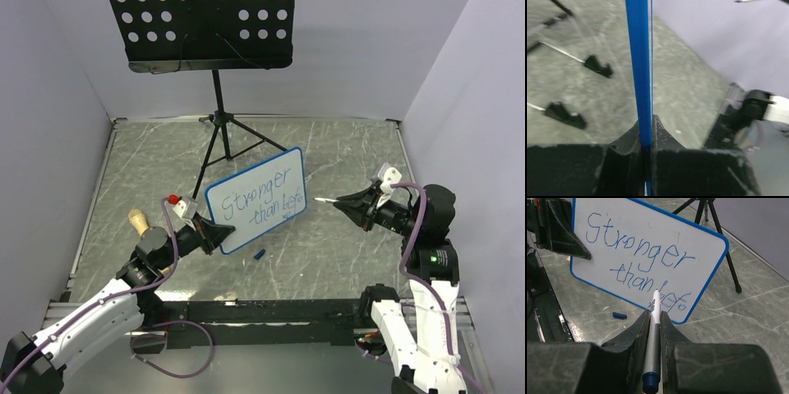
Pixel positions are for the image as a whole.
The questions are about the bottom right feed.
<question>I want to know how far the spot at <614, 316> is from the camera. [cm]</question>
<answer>48.0 cm</answer>
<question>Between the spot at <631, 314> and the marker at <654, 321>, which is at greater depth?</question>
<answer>the spot at <631, 314></answer>
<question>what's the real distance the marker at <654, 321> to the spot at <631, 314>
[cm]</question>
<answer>36.9 cm</answer>
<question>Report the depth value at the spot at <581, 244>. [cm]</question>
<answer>33.5 cm</answer>
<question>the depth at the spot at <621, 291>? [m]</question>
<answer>0.372 m</answer>
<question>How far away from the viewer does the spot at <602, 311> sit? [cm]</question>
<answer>49.1 cm</answer>
